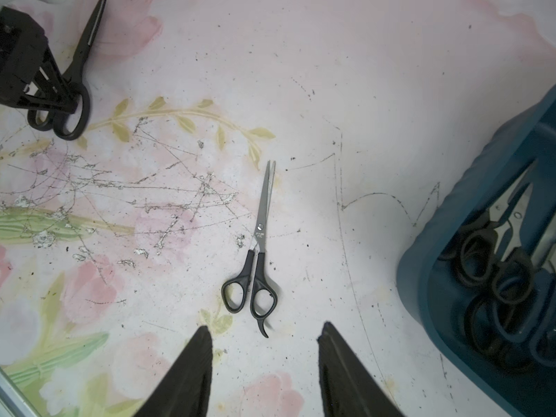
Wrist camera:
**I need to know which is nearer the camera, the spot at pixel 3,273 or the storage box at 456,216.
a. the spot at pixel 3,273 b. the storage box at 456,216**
b

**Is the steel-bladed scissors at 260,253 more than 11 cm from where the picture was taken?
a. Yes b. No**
a

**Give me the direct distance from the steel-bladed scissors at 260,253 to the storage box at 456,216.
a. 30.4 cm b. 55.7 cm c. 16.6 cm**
c

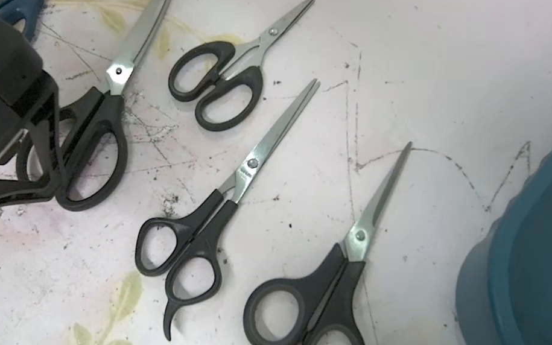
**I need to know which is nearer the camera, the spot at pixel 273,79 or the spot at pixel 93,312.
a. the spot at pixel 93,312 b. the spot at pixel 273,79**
a

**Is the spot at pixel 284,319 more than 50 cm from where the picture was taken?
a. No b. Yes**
a

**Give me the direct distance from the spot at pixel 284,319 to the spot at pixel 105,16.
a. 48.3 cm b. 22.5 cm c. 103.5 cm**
b

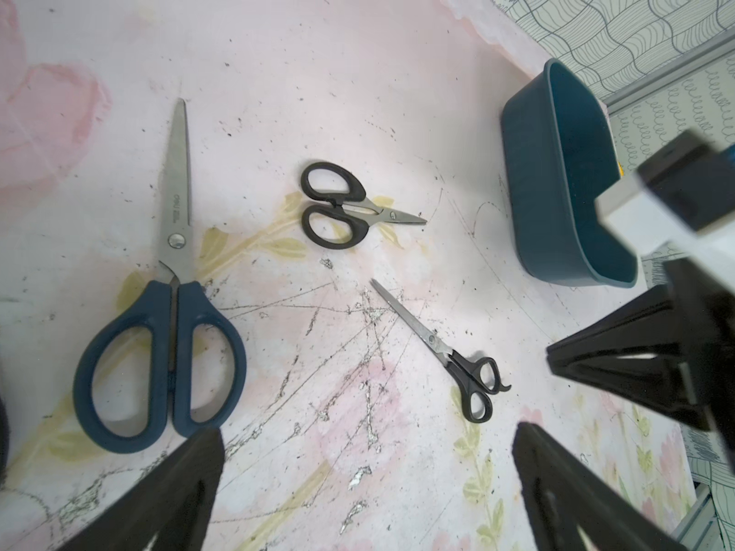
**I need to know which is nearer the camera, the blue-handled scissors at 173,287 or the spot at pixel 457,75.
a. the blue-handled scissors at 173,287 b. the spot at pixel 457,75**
a

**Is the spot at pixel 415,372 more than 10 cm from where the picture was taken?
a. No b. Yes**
b

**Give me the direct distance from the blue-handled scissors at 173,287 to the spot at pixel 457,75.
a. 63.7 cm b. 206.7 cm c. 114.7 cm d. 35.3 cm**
d

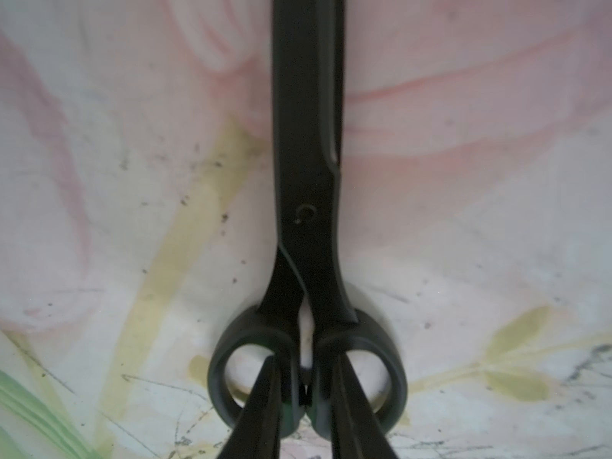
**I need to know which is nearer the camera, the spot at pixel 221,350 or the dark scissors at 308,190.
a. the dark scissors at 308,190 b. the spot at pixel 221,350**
a

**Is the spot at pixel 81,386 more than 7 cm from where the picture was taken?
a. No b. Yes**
b

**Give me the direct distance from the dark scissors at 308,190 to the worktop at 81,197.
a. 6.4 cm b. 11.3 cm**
a

